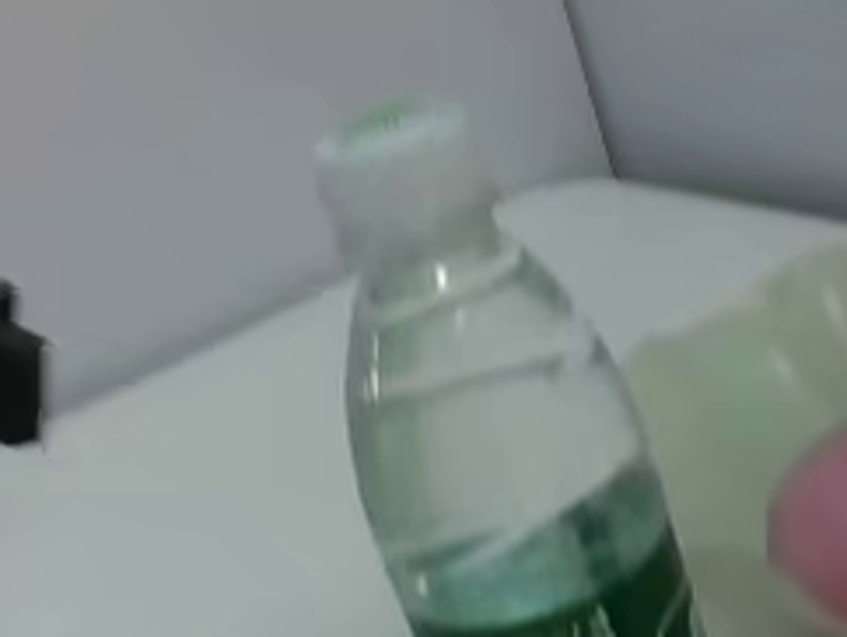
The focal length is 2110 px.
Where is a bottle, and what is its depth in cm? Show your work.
Position in the image: (540, 610)
Endpoints: (384, 563), (651, 469)
Apparent size = sqrt((651 - 384)**2 + (563 - 469)**2) = 283 px
Physical size ~ 5.7 cm
Distance from the camera = focal length * physical size / apparent size = 2110 * 5.7 / 283 = 42.5 cm
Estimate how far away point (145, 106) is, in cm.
86.8
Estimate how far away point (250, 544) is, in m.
0.703
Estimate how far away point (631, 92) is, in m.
0.925
